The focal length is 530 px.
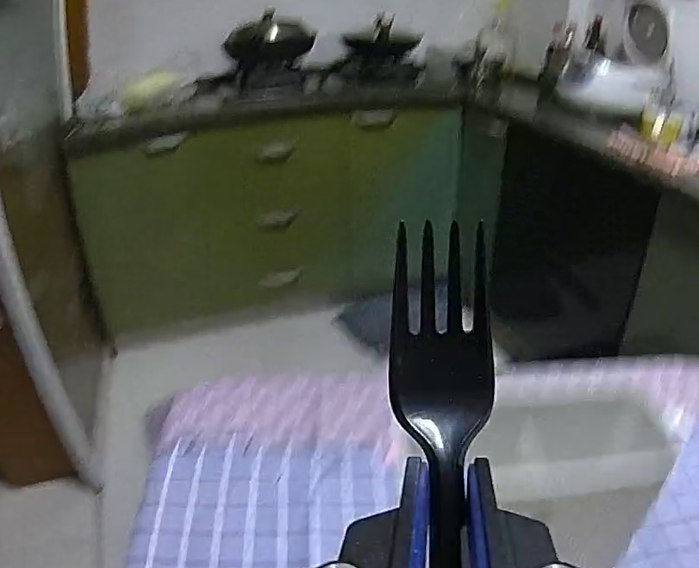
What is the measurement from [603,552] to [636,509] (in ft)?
0.146

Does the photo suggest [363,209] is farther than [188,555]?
Yes

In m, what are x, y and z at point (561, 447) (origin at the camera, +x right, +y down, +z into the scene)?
(0.119, 0.093, 0.274)

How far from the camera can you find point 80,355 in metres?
1.428

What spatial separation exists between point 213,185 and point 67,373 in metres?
0.702

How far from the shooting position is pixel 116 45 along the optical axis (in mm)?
1730

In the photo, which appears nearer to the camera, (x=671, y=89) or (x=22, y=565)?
(x=22, y=565)

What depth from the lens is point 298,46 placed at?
5.388 ft

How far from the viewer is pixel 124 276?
165.6cm

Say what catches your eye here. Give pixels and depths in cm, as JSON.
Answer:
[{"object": "black plastic fork", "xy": [444, 375], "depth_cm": 12.6}, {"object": "desk", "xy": [243, 514], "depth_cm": 38.8}]

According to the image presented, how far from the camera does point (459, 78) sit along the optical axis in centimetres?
185.6

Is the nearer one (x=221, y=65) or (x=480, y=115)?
(x=480, y=115)

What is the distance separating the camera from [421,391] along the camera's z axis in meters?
0.125

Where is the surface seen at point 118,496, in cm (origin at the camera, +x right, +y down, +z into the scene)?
(-64.6, 54.2, 125.7)

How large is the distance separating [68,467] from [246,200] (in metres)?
0.959

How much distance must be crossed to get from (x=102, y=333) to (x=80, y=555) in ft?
2.689

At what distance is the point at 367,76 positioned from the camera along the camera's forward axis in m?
1.761

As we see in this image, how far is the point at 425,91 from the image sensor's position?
1.648 metres
